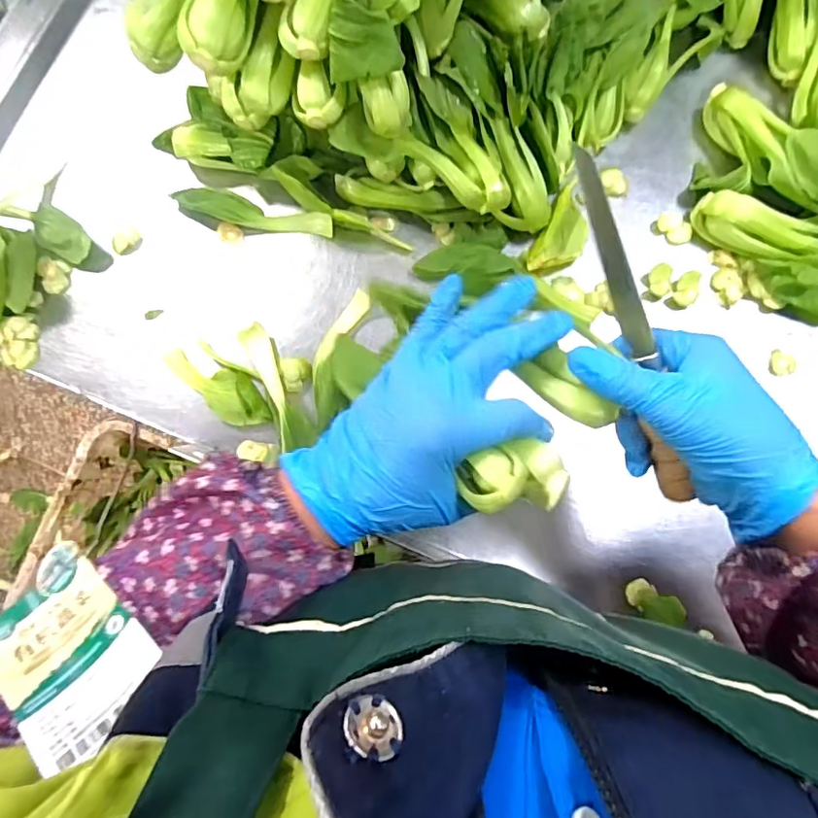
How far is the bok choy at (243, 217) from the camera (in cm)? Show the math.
Edge pixels: (175, 200), (333, 228)
True span across the line of sight ≈ 14.9 cm
Span in pixels = sqrt((333 - 175)^2 + (228 - 200)^2) = 160 px
Focal length ≈ 550 px
Distance from the camera = focal length * true span / span in pixels = 550 * 14.9 / 160 = 51.2 cm
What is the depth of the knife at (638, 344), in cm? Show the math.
Edge pixels: (586, 150), (677, 501)
True span across the line of sight ≈ 19.4 cm
Span in pixels = sqrt((677 - 586)^2 + (501 - 150)^2) = 363 px
Distance from the camera = focal length * true span / span in pixels = 550 * 19.4 / 363 = 29.4 cm
